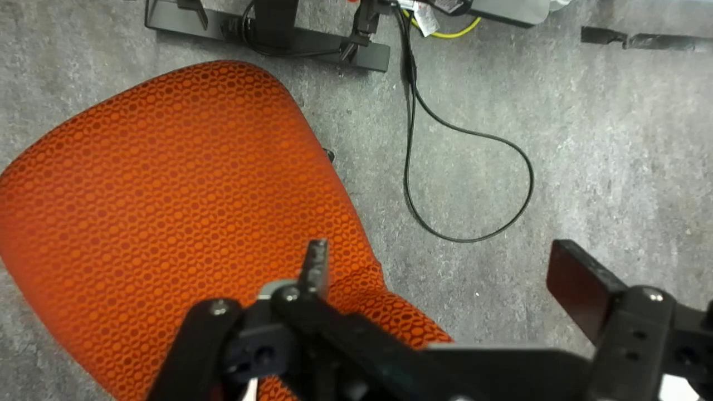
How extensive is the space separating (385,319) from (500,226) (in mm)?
889

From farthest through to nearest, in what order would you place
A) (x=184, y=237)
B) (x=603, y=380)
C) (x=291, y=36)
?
(x=291, y=36)
(x=184, y=237)
(x=603, y=380)

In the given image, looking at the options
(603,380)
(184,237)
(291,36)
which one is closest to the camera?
(603,380)

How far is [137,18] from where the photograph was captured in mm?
1032

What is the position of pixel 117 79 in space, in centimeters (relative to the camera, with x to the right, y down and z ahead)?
(-61.5, -31.1, 104.1)

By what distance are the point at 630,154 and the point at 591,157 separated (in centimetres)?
14.5

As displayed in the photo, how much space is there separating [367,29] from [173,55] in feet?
2.58

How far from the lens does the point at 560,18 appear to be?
4.036 feet

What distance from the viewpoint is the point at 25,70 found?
1003 millimetres

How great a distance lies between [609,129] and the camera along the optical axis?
130.5 centimetres

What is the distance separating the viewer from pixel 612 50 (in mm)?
1277

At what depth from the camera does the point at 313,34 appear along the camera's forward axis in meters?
1.05

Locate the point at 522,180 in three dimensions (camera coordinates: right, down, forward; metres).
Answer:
(0.502, -0.065, 1.260)

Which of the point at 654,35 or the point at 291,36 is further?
the point at 654,35

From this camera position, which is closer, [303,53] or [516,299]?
[303,53]

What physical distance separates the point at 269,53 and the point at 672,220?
4.623 ft

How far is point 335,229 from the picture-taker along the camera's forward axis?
0.70m

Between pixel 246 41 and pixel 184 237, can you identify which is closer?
pixel 184 237

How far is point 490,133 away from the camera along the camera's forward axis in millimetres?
1223

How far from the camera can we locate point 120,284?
0.65 m

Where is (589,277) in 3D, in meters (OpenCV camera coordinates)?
(0.074, 0.024, 0.131)

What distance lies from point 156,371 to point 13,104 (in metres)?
0.80

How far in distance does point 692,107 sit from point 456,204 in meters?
0.89
